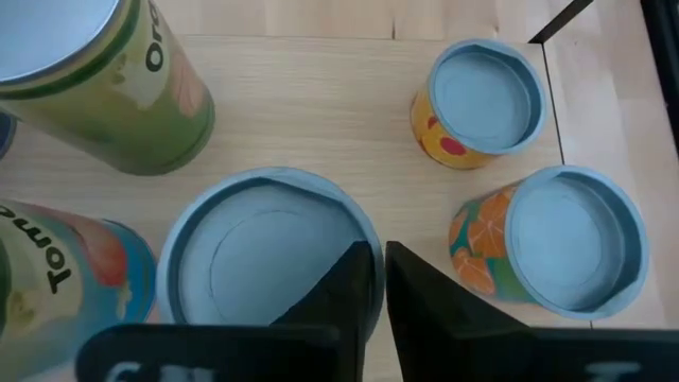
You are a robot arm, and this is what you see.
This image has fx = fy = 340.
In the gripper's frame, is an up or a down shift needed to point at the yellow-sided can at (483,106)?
up
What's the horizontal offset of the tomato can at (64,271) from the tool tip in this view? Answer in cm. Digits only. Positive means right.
-9.8
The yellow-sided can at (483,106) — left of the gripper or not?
nope
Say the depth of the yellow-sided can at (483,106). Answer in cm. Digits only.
18.5
